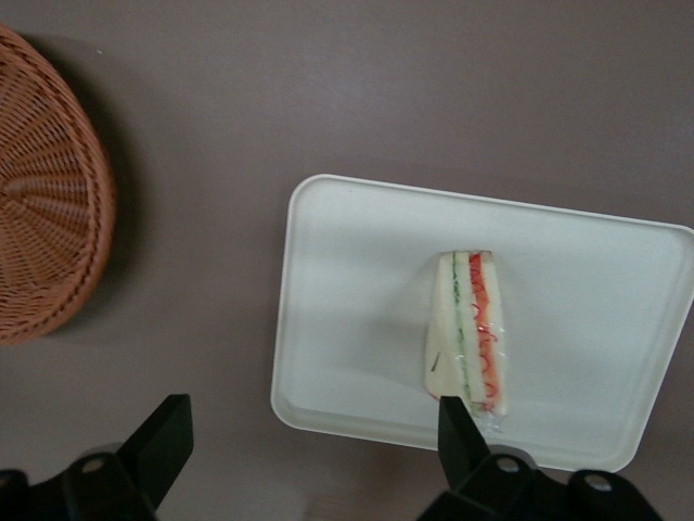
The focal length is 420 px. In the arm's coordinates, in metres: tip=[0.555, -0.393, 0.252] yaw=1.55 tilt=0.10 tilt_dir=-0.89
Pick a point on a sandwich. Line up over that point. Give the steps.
Sandwich: at (472, 331)
Spot straight below the gripper: (354, 262)
Error right in the picture ≈ 0.101 m
Error up in the picture ≈ -0.045 m
Picture right, in the arm's axes = (cos(yaw), sin(yaw)) = (cos(1.55), sin(1.55)) = (0.021, 1.000)
Picture up, in the arm's axes = (-sin(yaw), cos(yaw)) = (-1.000, 0.021)
Move = error right × picture right + error up × picture up = 0.101 × (0.021, 1.000) + (-0.045) × (-1.000, 0.021) = (0.047, 0.100) m
Target = tip + move = (0.555, -0.393) + (0.047, 0.100) = (0.602, -0.293) m
Length of the move = √(0.047² + 0.100²) = 0.110 m
Lined up before moving (within 0.02 m)? 0.110 ≥ 0.02, so no
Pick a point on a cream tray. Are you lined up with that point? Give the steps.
Cream tray: at (358, 282)
Spot straight below the gripper: (354, 262)
Error right in the picture ≈ 0.003 m
Error up in the picture ≈ -0.020 m
Picture right, in the arm's axes = (cos(yaw), sin(yaw)) = (cos(1.55), sin(1.55)) = (0.021, 1.000)
Picture up, in the arm's axes = (-sin(yaw), cos(yaw)) = (-1.000, 0.021)
Move = error right × picture right + error up × picture up = 0.003 × (0.021, 1.000) + (-0.020) × (-1.000, 0.021) = (0.020, 0.003) m
Target = tip + move = (0.555, -0.393) + (0.020, 0.003) = (0.575, -0.390) m
Length of the move = √(0.020² + 0.003²) = 0.02022 m
Lined up (within 0.02 m)? 0.02022 ≥ 0.02, so no
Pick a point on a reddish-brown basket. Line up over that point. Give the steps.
Reddish-brown basket: at (43, 250)
Spot straight below the gripper: (354, 262)
Error right in the picture ≈ -0.301 m
Error up in the picture ≈ 0.016 m
Picture right, in the arm's axes = (cos(yaw), sin(yaw)) = (cos(1.55), sin(1.55)) = (0.021, 1.000)
Picture up, in the arm's axes = (-sin(yaw), cos(yaw)) = (-1.000, 0.021)
Move = error right × picture right + error up × picture up = -0.301 × (0.021, 1.000) + 0.016 × (-1.000, 0.021) = (-0.022, -0.301) m
Target = tip + move = (0.555, -0.393) + (-0.022, -0.301) = (0.533, -0.694) m
Length of the move = √((-0.022)² + (-0.301)²) = 0.302 m
Lined up before moving (within 0.02 m)? 0.302 ≥ 0.02, so no
